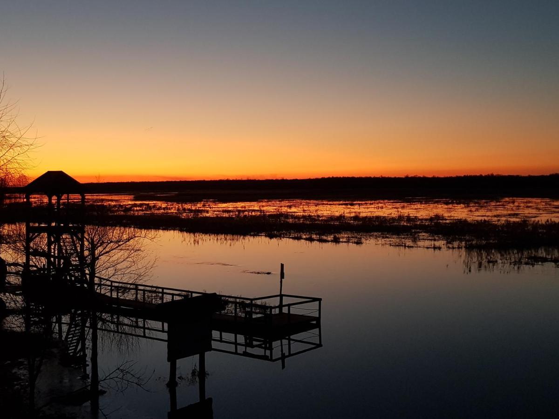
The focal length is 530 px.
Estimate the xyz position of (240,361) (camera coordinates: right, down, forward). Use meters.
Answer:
(-1.71, 6.66, 23.38)

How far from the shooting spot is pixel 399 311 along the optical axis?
99.1 feet

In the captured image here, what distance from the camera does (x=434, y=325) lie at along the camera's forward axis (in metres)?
27.5

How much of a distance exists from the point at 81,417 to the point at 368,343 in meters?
13.2

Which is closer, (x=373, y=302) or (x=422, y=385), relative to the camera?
(x=422, y=385)

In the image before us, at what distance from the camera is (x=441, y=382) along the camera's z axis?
66.8 ft

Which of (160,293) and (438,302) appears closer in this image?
(160,293)

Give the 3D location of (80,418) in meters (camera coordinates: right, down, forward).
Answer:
(-6.35, 6.66, 16.95)

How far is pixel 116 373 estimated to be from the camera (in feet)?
71.2

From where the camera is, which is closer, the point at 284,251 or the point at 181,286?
the point at 181,286

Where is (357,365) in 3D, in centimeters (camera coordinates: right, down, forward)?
(328, 658, 2239)

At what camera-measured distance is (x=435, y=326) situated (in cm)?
2731

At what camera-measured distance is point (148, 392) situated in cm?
1981

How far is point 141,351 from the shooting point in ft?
79.6

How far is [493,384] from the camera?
66.0 feet

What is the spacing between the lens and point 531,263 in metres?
40.9

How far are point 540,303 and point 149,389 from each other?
22.5 m

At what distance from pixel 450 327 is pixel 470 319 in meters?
2.11

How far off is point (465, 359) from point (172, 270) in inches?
996

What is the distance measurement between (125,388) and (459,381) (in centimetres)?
1275

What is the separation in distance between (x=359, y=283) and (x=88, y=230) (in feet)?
62.8

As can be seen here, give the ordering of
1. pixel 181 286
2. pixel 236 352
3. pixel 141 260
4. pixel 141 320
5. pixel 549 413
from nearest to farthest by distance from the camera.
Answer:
1. pixel 549 413
2. pixel 236 352
3. pixel 141 320
4. pixel 181 286
5. pixel 141 260

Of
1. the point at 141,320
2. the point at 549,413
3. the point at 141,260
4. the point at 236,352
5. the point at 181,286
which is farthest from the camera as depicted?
the point at 141,260
